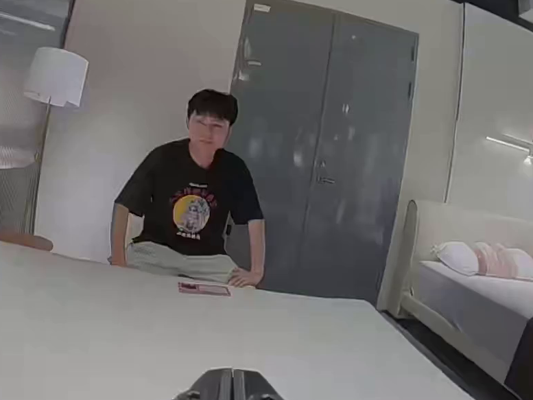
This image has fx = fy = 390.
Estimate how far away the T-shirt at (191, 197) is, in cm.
170.6
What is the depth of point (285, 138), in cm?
287.1
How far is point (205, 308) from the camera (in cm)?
105.4
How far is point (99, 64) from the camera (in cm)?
272.4
